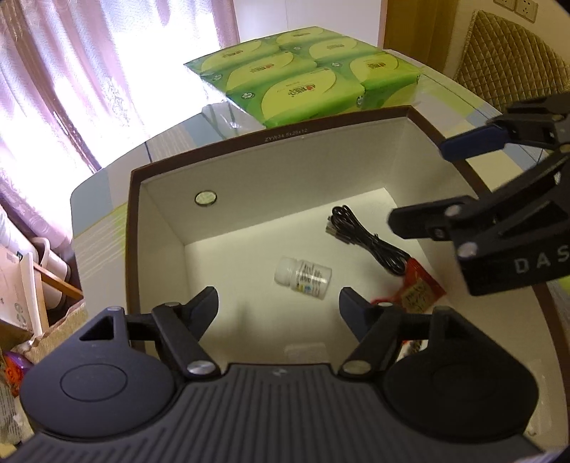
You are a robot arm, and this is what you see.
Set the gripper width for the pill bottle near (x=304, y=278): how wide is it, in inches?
1.1 in
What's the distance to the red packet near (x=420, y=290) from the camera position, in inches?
8.0 in
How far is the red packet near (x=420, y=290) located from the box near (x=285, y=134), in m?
0.173 m
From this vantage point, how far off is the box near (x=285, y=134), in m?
0.197 m
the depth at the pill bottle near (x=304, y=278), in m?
0.224 m
